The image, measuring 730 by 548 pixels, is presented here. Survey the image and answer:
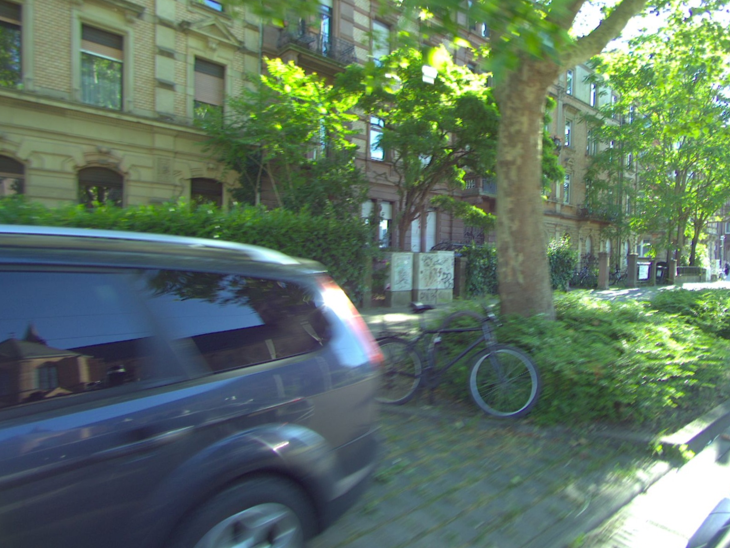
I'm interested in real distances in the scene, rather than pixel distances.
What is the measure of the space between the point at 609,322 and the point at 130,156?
1334 cm

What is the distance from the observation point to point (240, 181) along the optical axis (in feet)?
51.7

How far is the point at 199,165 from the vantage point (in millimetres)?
14859

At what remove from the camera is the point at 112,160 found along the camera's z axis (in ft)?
43.7

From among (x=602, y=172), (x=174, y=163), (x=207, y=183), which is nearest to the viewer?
(x=174, y=163)

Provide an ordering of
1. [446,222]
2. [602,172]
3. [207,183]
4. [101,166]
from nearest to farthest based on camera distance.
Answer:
[101,166]
[207,183]
[446,222]
[602,172]

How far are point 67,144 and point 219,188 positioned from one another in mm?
4448

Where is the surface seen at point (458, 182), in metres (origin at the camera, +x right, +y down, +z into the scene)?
(3.03, -2.85, 14.82)

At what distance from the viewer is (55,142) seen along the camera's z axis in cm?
1239

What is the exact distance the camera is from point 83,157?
505 inches

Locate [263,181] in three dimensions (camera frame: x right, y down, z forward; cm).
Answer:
(-357, -314, 1619)

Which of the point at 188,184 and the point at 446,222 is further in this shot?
the point at 446,222

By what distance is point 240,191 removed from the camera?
15700mm

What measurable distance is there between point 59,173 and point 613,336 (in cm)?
1371

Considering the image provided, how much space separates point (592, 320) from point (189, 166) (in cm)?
1293

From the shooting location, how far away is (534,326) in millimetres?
5142

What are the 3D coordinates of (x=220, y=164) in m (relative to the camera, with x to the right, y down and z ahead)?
(-4.82, -3.51, 15.33)

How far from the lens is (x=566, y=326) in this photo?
5.93m

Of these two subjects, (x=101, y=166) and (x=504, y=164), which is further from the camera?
(x=101, y=166)

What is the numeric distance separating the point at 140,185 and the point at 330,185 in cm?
621

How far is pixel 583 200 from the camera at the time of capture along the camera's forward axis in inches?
1300

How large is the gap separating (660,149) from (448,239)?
17245mm

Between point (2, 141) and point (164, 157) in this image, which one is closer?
point (2, 141)
